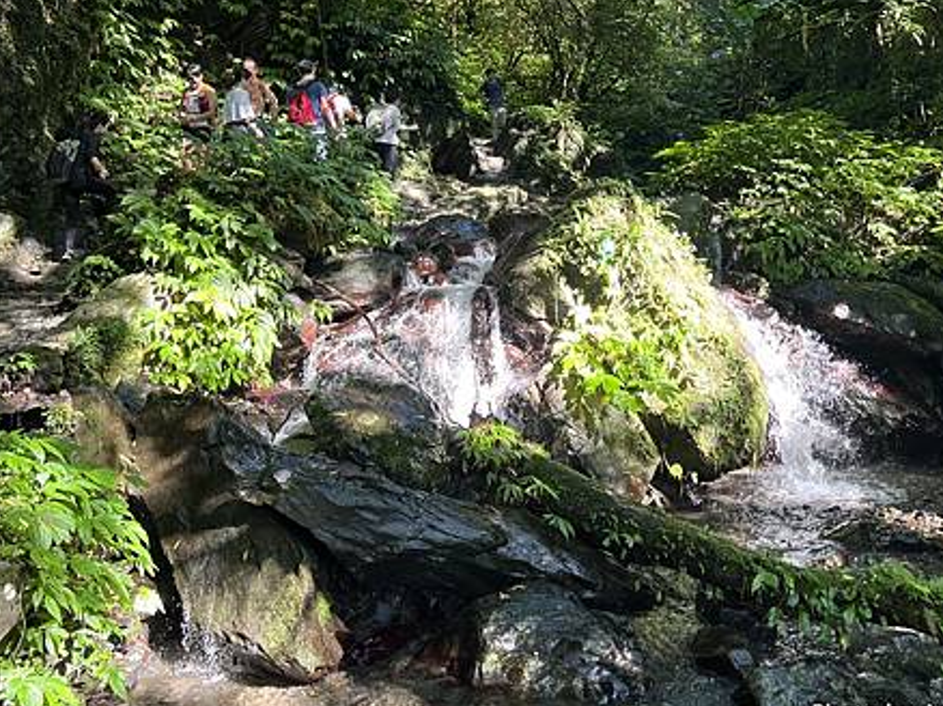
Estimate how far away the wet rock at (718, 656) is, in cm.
492.4
